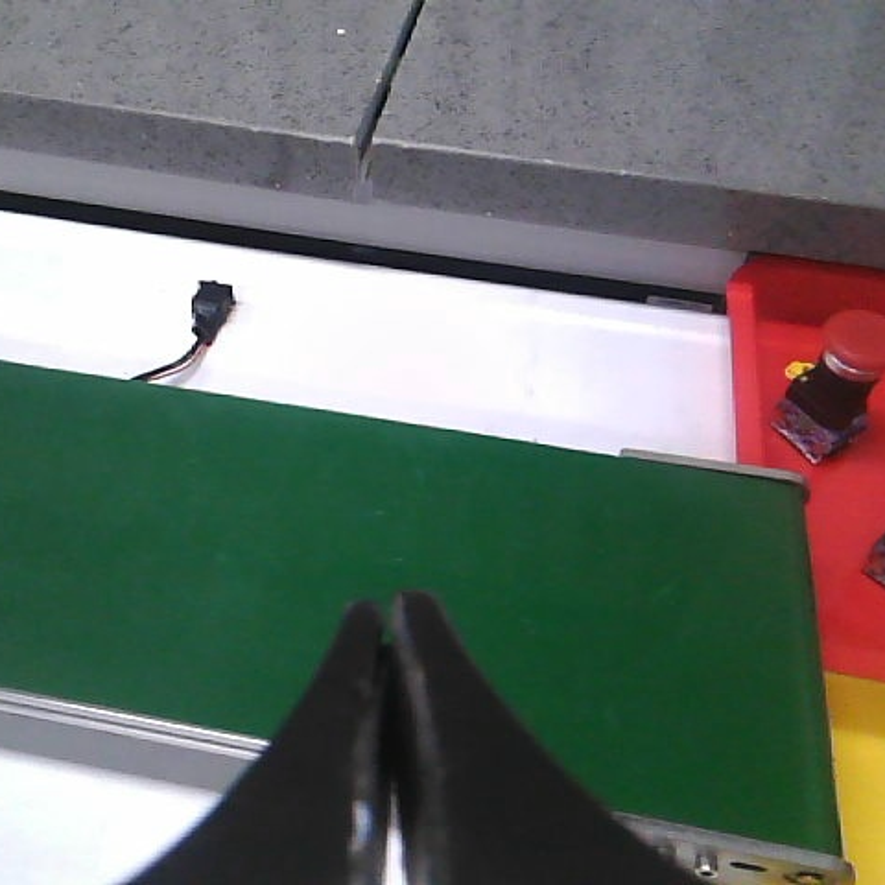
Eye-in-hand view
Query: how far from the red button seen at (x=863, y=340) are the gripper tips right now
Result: The separation between the fingertips and the red button seen at (x=863, y=340) measures 38.7 centimetres.
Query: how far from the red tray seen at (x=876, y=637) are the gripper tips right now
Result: The separation between the fingertips and the red tray measures 37.8 centimetres.
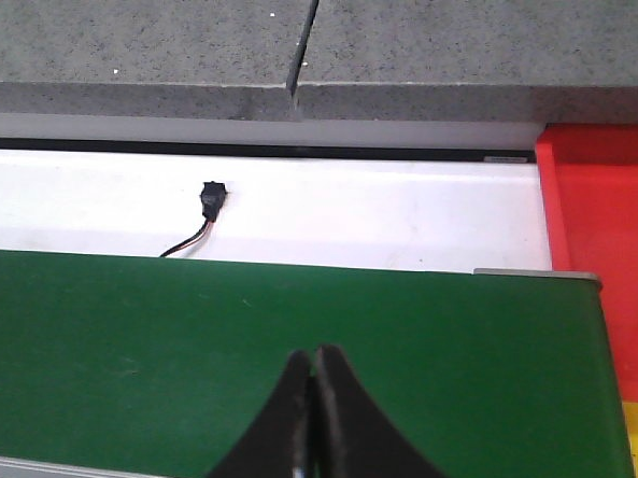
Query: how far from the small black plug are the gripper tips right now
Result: The separation between the fingertips and the small black plug measures 40.8 centimetres.
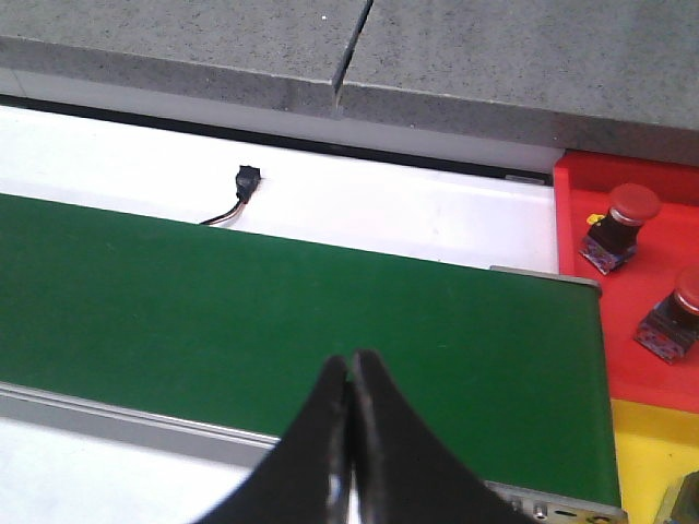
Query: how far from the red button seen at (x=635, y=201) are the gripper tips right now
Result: The separation between the fingertips and the red button seen at (x=635, y=201) measures 38.2 centimetres.
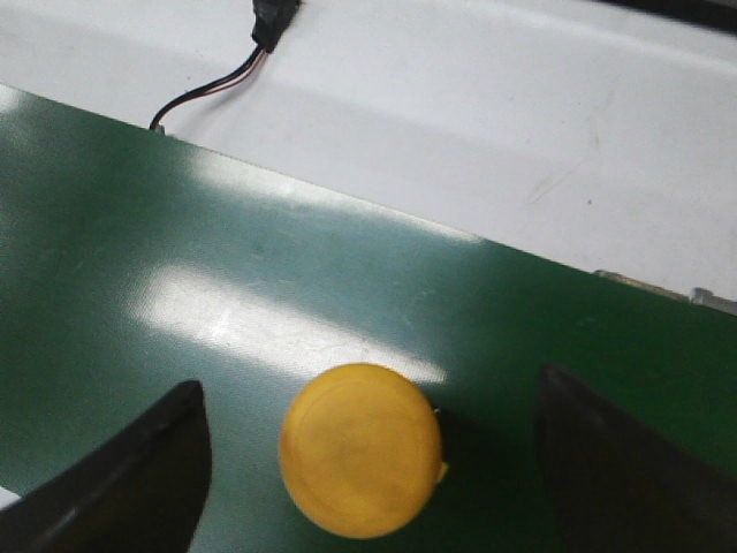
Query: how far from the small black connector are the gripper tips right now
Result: The separation between the fingertips and the small black connector measures 26.8 centimetres.
